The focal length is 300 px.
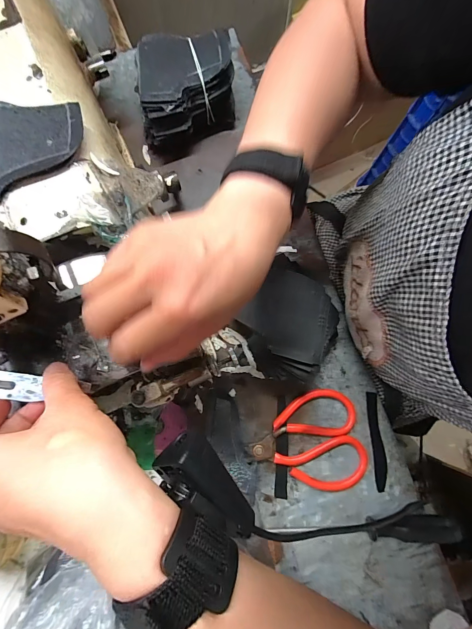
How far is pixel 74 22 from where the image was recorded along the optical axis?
40.9cm

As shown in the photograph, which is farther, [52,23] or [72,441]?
[52,23]

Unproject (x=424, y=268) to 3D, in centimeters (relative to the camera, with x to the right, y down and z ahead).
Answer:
(12.5, -2.9, 20.1)

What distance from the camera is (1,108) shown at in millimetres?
252

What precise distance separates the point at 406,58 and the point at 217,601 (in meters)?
0.328

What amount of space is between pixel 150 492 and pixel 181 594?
0.040m

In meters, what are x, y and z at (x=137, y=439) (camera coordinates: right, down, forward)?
(-0.114, 0.145, 0.335)

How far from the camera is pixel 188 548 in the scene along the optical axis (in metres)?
0.127

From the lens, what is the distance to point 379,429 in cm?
34.9

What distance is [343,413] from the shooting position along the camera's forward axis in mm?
349

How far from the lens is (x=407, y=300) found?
21.9 cm

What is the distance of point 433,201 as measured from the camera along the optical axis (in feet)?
0.634

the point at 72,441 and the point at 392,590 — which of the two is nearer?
the point at 72,441

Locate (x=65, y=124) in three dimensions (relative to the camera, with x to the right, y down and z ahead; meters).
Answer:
(-0.145, -0.161, 0.252)

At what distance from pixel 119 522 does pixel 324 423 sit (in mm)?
274

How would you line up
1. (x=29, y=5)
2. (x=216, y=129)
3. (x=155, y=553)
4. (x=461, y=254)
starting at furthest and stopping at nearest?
(x=216, y=129) > (x=29, y=5) > (x=461, y=254) > (x=155, y=553)

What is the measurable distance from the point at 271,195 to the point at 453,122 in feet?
0.403

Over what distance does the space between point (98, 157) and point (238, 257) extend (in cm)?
18.9

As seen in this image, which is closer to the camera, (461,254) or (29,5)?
(461,254)

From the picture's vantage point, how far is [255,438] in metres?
0.339

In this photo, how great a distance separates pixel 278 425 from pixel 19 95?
1.337 feet

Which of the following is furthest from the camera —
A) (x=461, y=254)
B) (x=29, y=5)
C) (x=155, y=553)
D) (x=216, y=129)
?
(x=216, y=129)

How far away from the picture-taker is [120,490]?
130mm
